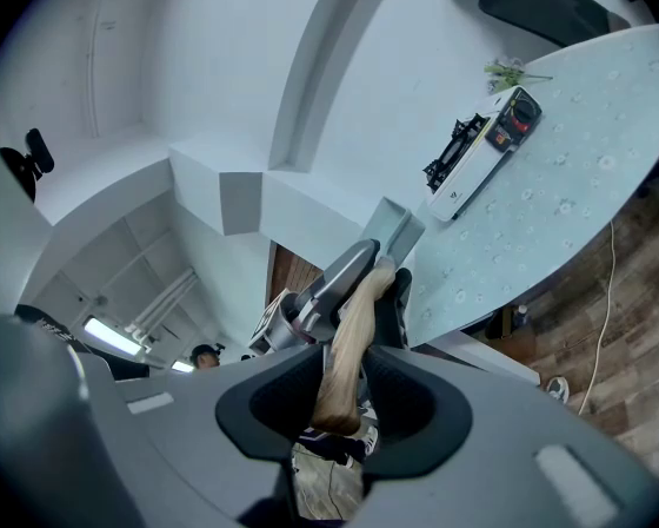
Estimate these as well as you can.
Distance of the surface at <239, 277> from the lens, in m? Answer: 1.788m
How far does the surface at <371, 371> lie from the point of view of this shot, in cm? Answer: 9.6cm
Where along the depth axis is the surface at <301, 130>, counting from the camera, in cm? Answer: 74.7cm
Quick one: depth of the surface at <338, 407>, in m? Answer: 0.081m
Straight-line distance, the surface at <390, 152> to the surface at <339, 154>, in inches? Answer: 9.3in
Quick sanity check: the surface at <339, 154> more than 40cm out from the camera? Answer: yes
